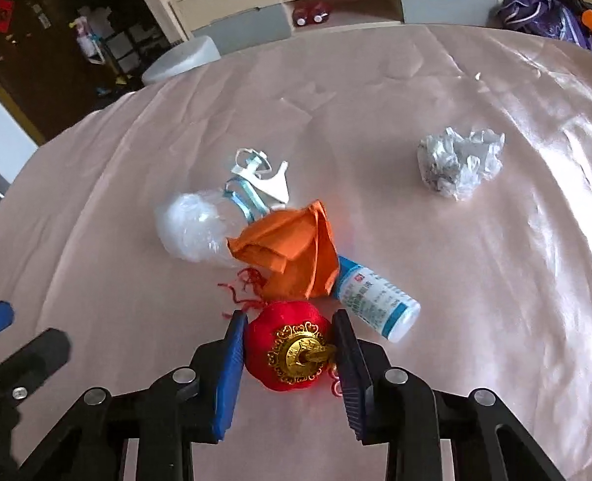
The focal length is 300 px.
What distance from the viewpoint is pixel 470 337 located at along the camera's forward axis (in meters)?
0.11

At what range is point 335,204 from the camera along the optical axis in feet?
0.54

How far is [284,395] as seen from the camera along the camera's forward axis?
0.12 metres

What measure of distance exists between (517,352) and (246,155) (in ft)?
0.55

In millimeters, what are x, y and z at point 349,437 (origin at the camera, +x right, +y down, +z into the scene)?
(22, 79, 102)

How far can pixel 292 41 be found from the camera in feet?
1.06

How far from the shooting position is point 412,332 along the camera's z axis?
4.67 inches

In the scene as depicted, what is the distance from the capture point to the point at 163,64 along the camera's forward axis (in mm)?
991

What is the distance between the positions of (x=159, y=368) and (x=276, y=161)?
0.15 metres

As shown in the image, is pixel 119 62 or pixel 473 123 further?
pixel 119 62

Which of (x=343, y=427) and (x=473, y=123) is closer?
(x=343, y=427)

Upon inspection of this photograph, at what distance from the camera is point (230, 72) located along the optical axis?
0.31 meters

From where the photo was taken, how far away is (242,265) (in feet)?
0.52

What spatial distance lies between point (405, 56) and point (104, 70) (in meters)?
2.21

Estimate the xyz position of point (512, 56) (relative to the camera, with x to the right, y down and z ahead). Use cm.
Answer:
(22.7, -19.2, 21.0)

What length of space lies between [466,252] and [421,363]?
0.06 meters

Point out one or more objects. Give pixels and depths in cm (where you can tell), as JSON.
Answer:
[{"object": "clear plastic bag", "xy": [189, 233]}, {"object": "red lantern ornament", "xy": [288, 346], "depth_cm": 10.0}, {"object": "white medicine bottle", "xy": [378, 301], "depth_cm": 11.3}, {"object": "orange crumpled paper", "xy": [292, 246], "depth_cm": 11.8}, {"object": "crumpled silvery ball", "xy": [459, 161], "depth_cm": 12.8}, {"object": "pink tablecloth", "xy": [508, 315], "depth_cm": 10.8}]

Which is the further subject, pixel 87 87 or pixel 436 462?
pixel 87 87
